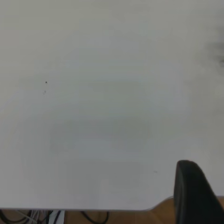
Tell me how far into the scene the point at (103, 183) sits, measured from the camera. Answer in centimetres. 47.1 centimetres.
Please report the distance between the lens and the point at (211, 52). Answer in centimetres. 58.7 centimetres.
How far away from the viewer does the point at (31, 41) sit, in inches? 24.3 inches.
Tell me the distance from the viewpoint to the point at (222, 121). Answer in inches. 20.2 inches.
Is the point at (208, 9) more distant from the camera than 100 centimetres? No.
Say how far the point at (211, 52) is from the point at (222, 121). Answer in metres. 0.157 metres.
